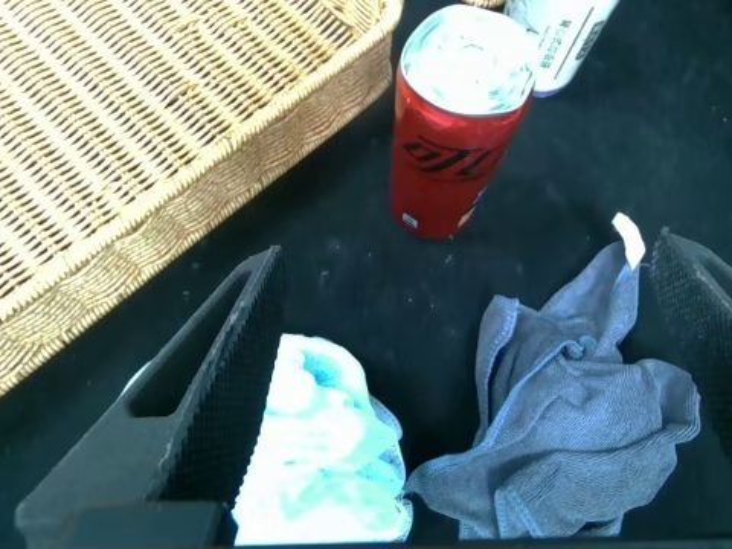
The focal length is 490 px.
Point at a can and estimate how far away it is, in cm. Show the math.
Pixel: (464, 73)
Edge pixels: (395, 118), (519, 125)
Apparent size = √((519 - 395)² + (125 - 118)²) = 124 px
Real size ≈ 5.2 cm
Depth = focal length · real size / apparent size = 490 · 5.2 / 124 = 20.5 cm
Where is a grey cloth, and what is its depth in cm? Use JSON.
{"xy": [569, 462], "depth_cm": 26.5}
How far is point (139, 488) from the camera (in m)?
0.064
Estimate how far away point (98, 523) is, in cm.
5.9
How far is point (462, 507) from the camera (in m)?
0.277
